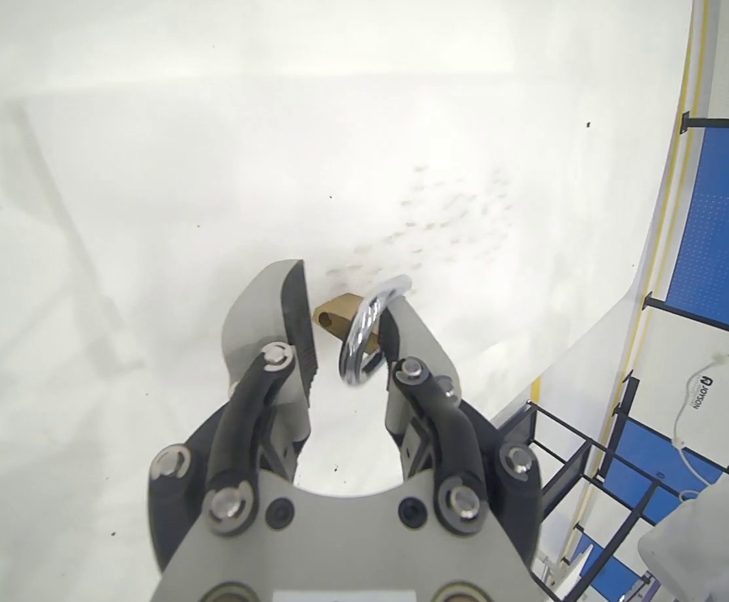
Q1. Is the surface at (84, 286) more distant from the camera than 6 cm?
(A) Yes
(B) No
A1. (A)

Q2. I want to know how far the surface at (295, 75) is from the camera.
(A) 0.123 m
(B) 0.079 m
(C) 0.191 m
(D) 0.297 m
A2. (A)

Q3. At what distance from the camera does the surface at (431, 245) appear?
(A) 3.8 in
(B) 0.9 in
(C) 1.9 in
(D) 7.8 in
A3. (D)

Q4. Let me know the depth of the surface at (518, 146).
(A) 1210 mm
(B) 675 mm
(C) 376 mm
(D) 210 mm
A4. (D)

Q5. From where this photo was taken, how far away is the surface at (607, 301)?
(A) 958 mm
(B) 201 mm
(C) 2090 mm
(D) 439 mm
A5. (D)

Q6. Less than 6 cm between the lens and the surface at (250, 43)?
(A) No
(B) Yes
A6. (A)

